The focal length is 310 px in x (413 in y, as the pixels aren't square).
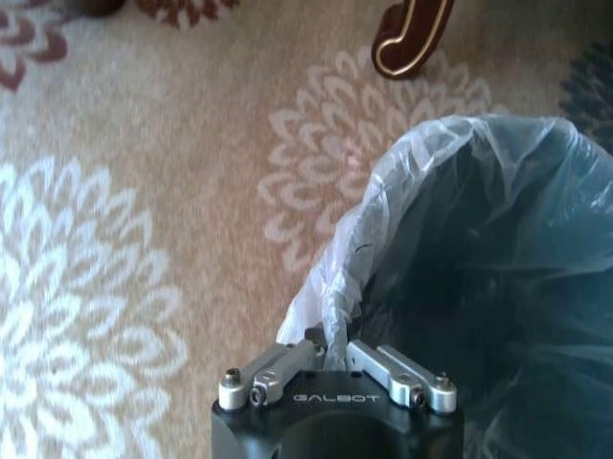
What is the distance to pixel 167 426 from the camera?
37.2 centimetres

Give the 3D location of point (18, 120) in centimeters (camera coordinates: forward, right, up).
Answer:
(48.1, -45.8, 13.2)

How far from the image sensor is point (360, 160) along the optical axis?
19.53 inches

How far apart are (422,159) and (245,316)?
29.6 centimetres

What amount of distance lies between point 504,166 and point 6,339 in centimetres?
56.4

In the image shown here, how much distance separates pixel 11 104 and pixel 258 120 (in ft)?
1.272

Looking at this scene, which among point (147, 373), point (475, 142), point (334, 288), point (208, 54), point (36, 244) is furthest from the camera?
point (208, 54)

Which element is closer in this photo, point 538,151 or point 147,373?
point 538,151

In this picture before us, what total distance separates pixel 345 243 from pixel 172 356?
1.025ft

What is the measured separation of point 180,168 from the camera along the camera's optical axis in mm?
474

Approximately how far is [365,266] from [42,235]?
478mm

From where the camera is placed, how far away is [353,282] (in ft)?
0.582

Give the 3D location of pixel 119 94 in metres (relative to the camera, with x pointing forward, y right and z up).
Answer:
(0.507, -0.317, 0.171)

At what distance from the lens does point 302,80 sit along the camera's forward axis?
0.536 m

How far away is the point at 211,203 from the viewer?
0.460 m

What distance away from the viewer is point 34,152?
466mm

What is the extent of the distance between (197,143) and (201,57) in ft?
0.442

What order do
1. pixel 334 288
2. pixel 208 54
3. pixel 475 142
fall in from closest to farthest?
pixel 334 288 < pixel 475 142 < pixel 208 54

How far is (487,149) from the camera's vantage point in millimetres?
206

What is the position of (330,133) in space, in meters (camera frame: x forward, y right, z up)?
(0.508, 0.031, 0.122)

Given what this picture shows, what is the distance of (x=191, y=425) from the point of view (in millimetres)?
374

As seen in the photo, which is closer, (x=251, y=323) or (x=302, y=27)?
(x=251, y=323)

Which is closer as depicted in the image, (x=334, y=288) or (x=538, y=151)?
(x=334, y=288)
